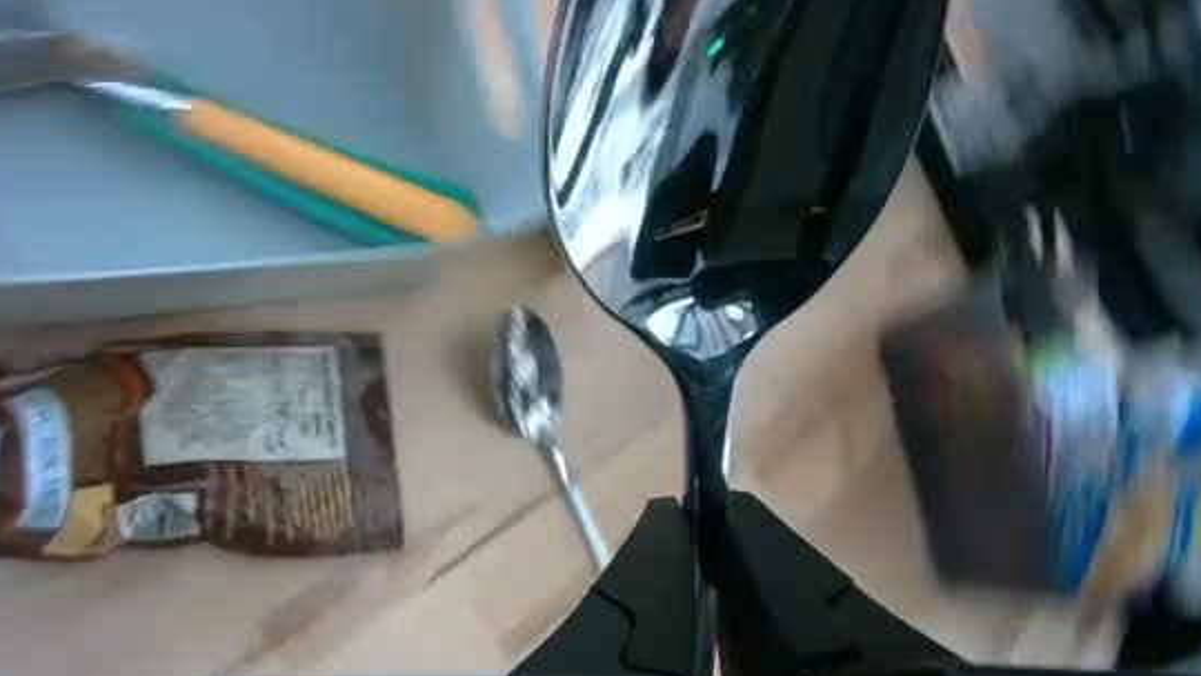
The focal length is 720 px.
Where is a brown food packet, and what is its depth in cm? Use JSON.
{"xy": [161, 441], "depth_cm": 20.9}
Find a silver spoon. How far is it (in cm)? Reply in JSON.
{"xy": [525, 352], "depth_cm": 27.6}
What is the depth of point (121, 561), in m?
0.21
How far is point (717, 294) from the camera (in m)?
0.10
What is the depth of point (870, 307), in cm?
44.8
